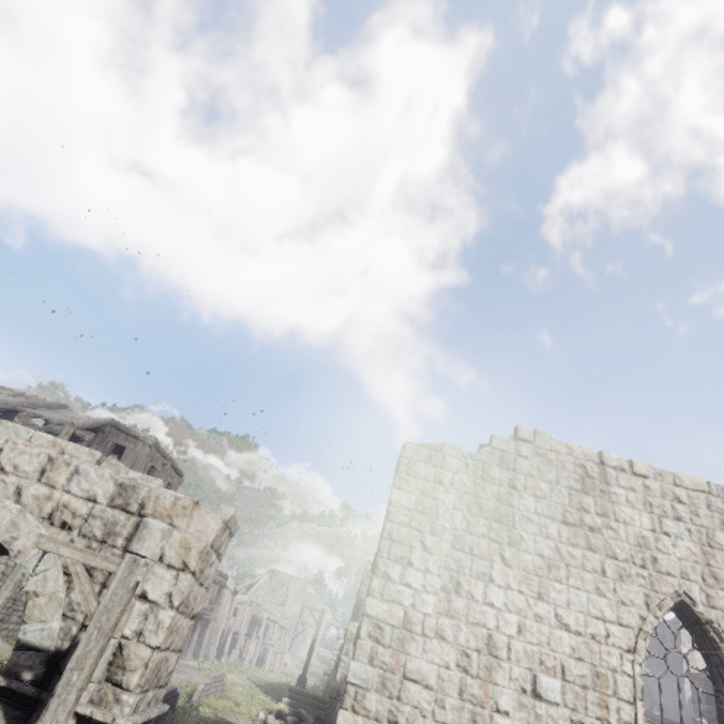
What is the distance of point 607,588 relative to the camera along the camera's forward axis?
935cm

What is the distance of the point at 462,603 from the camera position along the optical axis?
8.99 m

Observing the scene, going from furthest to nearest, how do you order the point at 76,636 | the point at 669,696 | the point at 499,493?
1. the point at 669,696
2. the point at 499,493
3. the point at 76,636

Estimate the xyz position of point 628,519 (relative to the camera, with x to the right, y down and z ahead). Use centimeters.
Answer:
(589, 354, 1018)

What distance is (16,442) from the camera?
924 cm

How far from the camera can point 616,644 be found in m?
8.82

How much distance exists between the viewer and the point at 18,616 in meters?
18.1

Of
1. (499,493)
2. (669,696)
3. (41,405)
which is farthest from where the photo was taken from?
(669,696)

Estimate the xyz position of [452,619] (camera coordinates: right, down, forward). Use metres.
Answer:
(1.75, 4.98, 8.82)

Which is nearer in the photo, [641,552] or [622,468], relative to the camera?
[641,552]

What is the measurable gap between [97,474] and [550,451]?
9844 millimetres

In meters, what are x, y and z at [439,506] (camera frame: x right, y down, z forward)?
(1.63, 3.08, 9.69)

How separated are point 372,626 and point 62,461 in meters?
6.76

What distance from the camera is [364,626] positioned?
838 cm

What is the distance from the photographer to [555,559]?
9.59 metres

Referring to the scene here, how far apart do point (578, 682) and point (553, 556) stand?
220 centimetres

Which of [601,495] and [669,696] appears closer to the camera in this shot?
[601,495]

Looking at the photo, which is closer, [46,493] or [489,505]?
[46,493]

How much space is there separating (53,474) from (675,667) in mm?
45970

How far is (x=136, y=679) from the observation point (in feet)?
24.6

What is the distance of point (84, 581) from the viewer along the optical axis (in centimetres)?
642

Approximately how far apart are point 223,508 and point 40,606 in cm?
345

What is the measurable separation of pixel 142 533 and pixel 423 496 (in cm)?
547
